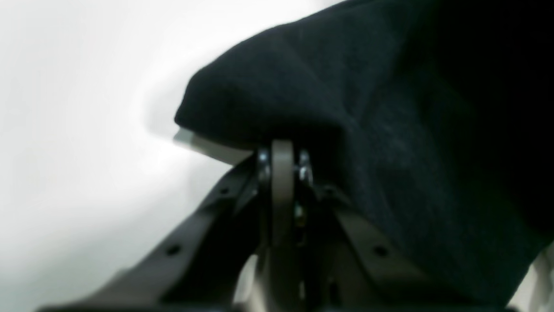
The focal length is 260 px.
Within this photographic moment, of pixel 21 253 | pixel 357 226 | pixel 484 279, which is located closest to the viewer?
pixel 357 226

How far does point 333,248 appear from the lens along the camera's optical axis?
0.076 m

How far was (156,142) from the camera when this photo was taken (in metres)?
0.116

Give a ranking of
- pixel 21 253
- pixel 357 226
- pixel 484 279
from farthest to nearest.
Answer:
1. pixel 484 279
2. pixel 21 253
3. pixel 357 226

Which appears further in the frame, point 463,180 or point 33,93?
point 463,180

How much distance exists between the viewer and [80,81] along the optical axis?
0.111 m

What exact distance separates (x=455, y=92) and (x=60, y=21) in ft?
0.702

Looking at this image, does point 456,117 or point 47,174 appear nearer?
point 47,174

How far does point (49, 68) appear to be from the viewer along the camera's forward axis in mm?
109

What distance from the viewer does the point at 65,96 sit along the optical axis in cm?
10.9

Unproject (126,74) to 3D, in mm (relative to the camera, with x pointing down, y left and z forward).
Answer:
(-36, 67, 117)

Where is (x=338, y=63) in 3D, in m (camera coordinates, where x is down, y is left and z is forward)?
(-0.049, -0.032, 0.139)

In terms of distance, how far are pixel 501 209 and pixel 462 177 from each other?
30mm

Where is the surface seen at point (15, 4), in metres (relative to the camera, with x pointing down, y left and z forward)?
(-0.063, 0.109, 0.107)

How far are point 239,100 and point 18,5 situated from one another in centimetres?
10.1

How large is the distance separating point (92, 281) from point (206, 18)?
0.127 metres

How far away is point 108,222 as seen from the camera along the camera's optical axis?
0.108 m

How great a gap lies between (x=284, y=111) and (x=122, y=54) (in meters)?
0.078

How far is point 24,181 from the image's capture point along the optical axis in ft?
0.336

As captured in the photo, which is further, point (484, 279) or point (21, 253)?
point (484, 279)

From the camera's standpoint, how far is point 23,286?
99 mm

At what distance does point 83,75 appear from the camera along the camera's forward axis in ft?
0.367

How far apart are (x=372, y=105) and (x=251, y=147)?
7.3cm
